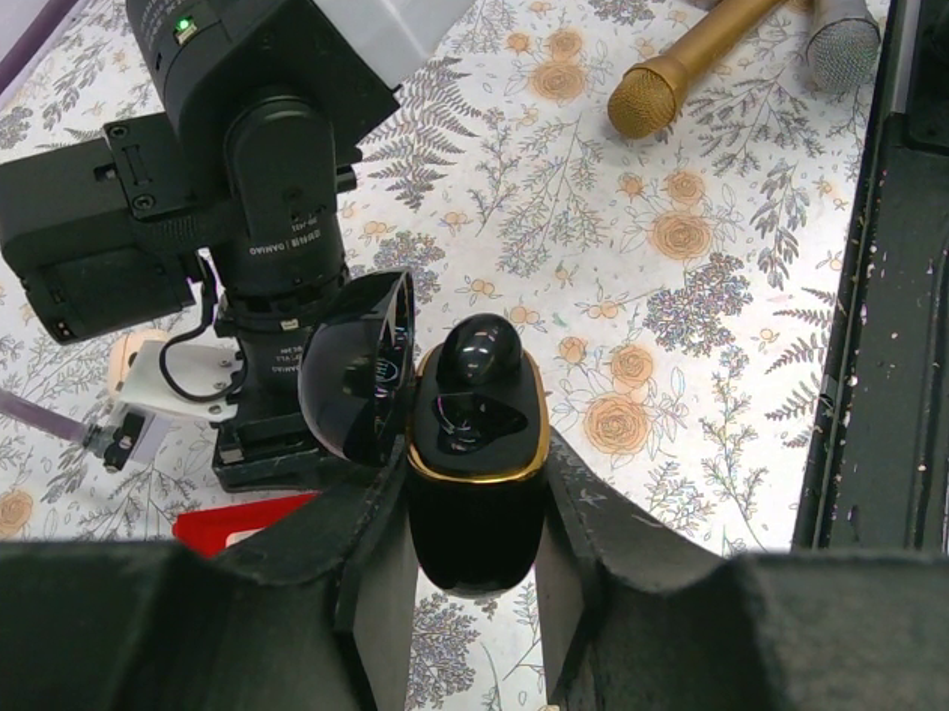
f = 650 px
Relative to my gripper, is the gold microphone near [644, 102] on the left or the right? Right
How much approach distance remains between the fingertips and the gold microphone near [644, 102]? 13.6 inches
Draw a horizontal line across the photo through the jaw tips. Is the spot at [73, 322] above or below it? Above
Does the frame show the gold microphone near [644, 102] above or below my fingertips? Above
